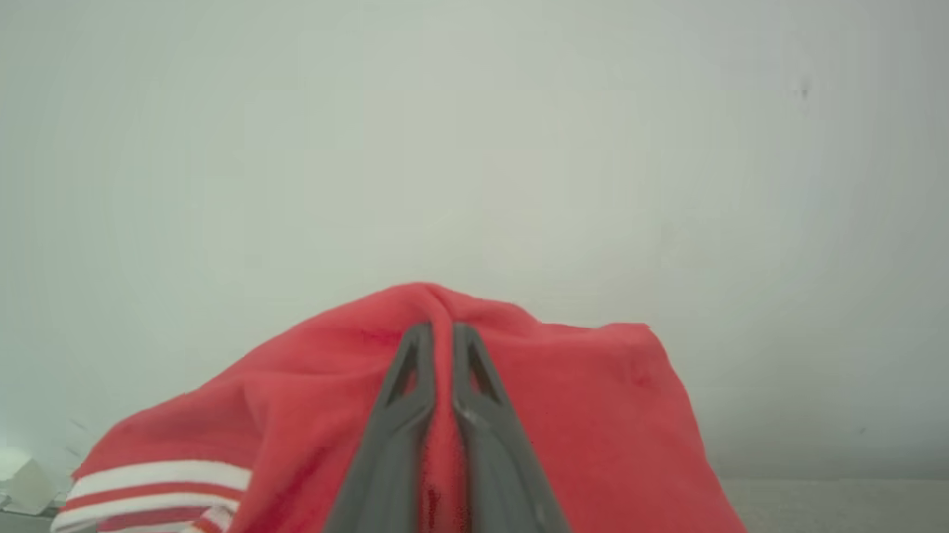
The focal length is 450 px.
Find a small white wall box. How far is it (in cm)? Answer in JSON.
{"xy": [11, 475], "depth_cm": 65.7}
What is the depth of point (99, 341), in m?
0.53
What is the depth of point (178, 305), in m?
0.48
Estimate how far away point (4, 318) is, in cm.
53.6
